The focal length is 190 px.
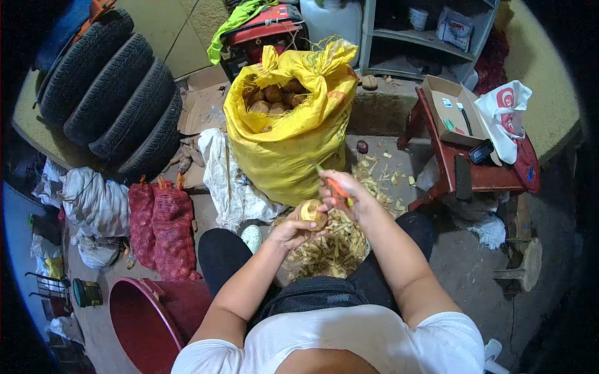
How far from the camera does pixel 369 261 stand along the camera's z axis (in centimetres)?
48.2

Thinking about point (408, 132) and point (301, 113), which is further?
point (408, 132)

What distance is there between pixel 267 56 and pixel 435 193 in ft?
2.636

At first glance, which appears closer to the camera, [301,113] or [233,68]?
[301,113]

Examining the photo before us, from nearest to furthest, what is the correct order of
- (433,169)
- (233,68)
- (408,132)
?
(233,68) < (433,169) < (408,132)

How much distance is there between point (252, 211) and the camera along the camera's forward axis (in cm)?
81.9

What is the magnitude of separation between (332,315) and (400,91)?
872mm

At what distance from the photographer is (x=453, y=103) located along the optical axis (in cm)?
52.4

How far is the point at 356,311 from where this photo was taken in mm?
250

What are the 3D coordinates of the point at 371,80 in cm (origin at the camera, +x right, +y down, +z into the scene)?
(31.3, -46.3, 67.0)

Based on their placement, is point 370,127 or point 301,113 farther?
point 370,127

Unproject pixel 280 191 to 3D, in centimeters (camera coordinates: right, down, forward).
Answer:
(-5.9, 0.4, 69.2)

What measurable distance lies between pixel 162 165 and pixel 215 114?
460 millimetres

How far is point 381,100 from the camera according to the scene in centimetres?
72.9

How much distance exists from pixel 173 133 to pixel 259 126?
713mm

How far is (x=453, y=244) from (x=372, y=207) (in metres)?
0.822

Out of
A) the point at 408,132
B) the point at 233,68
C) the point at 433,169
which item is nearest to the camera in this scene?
the point at 233,68

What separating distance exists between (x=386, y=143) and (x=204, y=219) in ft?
3.602

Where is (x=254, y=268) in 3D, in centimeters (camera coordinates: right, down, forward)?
(-8.9, 16.3, 37.0)

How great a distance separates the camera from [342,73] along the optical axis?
48.0 cm

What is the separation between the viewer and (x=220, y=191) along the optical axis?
0.729 metres

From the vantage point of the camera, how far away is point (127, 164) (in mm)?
765

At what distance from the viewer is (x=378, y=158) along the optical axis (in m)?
0.946
